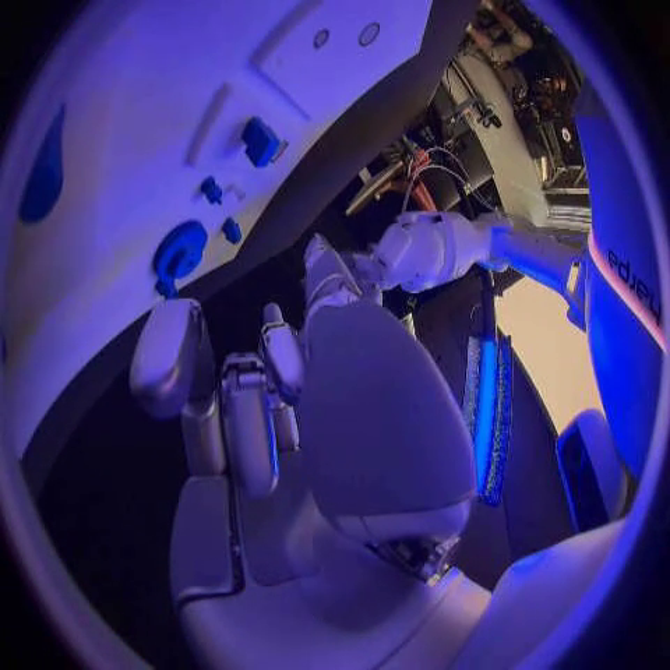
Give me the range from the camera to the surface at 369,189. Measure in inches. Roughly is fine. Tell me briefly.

Relative to the camera, the surface at 369,189 sits at a depth of 57 inches.

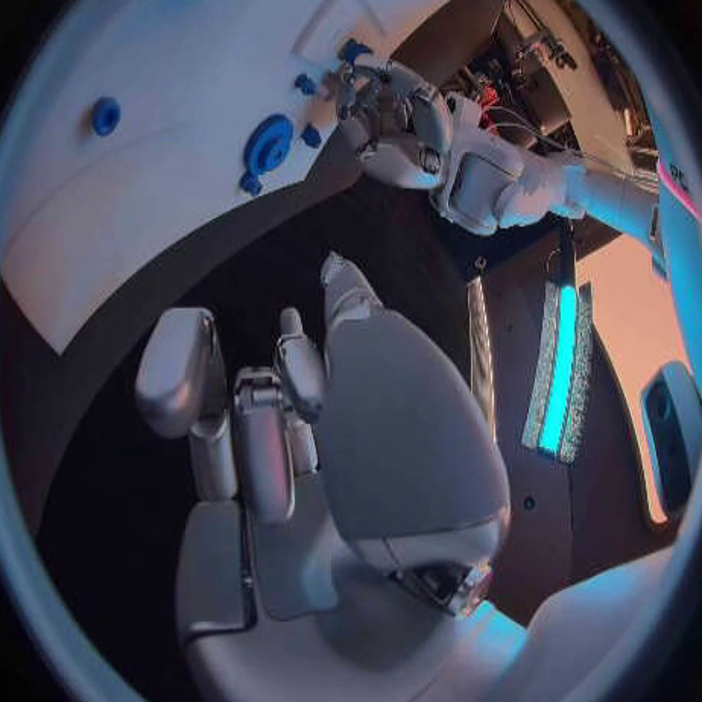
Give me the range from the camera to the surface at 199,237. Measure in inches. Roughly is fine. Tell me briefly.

Relative to the camera, the surface at 199,237 sits at a depth of 8 inches.

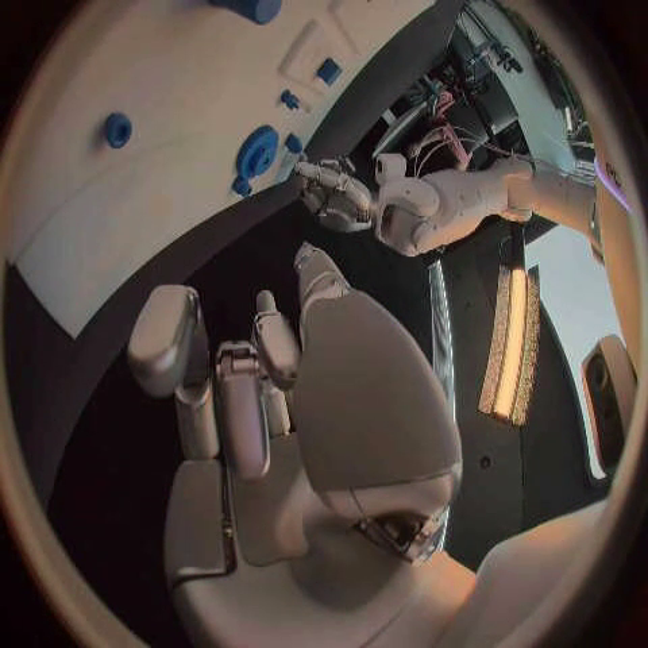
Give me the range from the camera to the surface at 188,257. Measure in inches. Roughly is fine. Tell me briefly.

Relative to the camera, the surface at 188,257 sits at a depth of 9 inches.

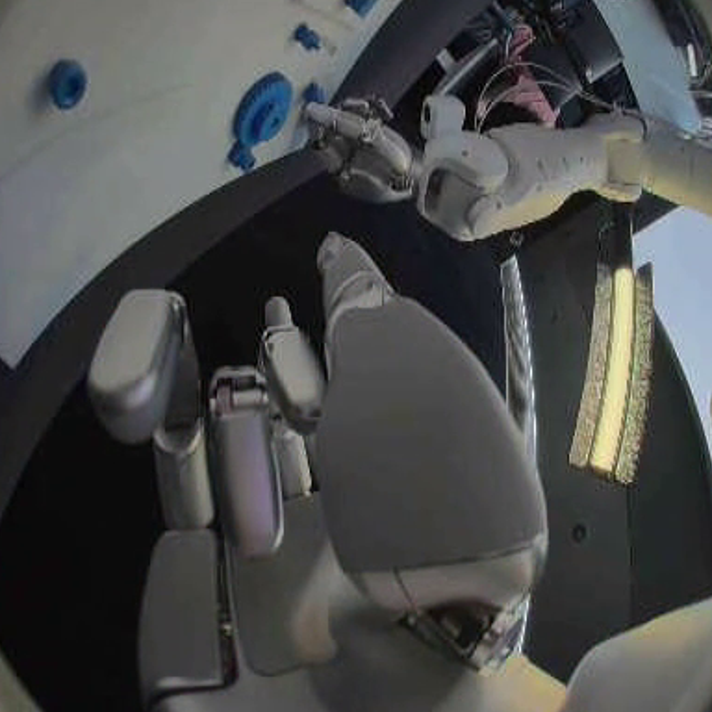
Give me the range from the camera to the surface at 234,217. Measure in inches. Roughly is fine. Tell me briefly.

Relative to the camera, the surface at 234,217 sits at a depth of 13 inches.

